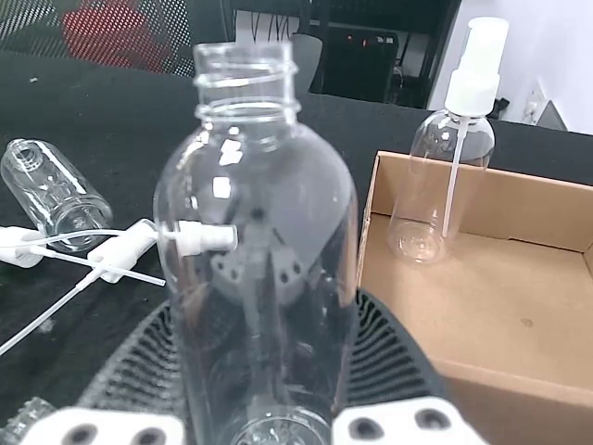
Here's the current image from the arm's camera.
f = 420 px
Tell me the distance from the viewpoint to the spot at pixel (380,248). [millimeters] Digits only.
312

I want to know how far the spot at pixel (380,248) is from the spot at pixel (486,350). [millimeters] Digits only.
96

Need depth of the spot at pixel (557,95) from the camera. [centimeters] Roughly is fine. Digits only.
102

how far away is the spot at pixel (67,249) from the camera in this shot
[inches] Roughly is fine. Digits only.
10

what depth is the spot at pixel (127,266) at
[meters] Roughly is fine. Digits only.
0.25

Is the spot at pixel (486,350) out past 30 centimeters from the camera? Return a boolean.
False

